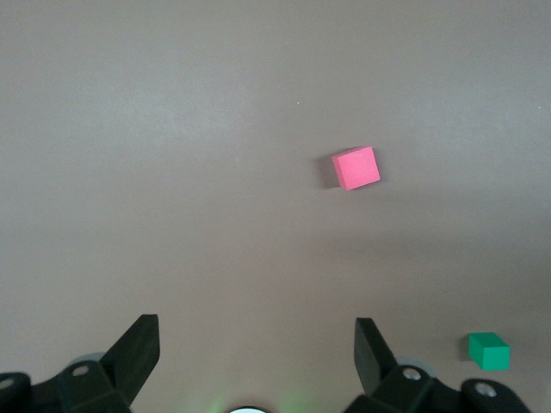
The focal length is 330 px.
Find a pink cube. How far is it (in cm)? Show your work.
Position in the image: (356, 168)
Edges: (337, 174), (375, 162)
Apparent span = √((375 - 337)² + (174 - 162)²) = 40 px
Actual span ≈ 6.6 cm
Depth = focal length · actual span / apparent span = 330 · 6.6 / 40 = 54.5 cm
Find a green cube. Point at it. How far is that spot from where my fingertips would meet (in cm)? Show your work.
Where the fingertips would meet: at (257, 336), depth ≈ 16.4 cm
Green cube: at (488, 350), depth ≈ 63.1 cm
Ahead = object depth - fingertip depth = 63.1 - 16.4 = 46.7 cm
Right of the fingertips ≈ 41.2 cm
Down from the fingertips ≈ 20.6 cm
Straight-line distance = √(ahead² + right² + down²) = √(46.7² + 41.2² + 20.6²) = 65.6 cm
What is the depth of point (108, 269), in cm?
66.6
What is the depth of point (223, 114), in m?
0.608
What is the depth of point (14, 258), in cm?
66.4
